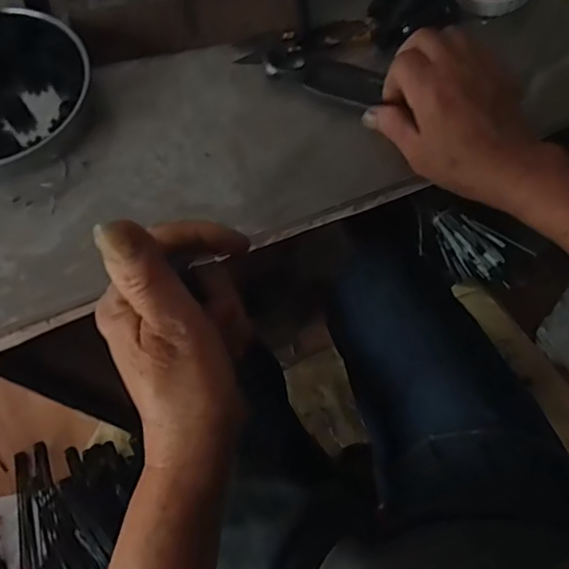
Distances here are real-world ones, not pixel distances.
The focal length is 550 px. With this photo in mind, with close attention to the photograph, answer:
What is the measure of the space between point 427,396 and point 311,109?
11.37 inches

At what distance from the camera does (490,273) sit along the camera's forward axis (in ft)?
3.88

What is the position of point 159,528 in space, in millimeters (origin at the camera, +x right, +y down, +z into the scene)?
(-55, 108, 243)

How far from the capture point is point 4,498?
1.07 metres

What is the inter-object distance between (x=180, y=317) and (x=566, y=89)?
38.0 cm

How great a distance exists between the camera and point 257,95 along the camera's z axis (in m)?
0.43

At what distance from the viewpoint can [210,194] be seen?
400 millimetres

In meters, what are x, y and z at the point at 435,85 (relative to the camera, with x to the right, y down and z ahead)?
(0.099, -0.129, 0.356)

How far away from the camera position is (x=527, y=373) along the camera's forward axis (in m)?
1.15

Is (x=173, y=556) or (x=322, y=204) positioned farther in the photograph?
(x=322, y=204)

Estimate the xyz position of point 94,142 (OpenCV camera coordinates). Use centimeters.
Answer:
(-14.0, -10.4, 41.9)

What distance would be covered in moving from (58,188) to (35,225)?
32mm

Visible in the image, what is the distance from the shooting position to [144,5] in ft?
1.44

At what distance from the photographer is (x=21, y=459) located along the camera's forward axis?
1.11 metres

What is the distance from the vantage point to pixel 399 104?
38.5 centimetres

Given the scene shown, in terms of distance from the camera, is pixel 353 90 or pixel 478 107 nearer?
pixel 478 107

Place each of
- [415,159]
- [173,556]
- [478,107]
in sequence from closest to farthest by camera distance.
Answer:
[173,556], [478,107], [415,159]

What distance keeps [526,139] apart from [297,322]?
65.8cm

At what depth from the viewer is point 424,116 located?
0.36 meters

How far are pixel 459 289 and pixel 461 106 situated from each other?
88.4cm

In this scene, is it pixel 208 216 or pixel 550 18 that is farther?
pixel 550 18

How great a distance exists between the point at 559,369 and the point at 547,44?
2.810 ft

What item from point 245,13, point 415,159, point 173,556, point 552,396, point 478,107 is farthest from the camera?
point 552,396
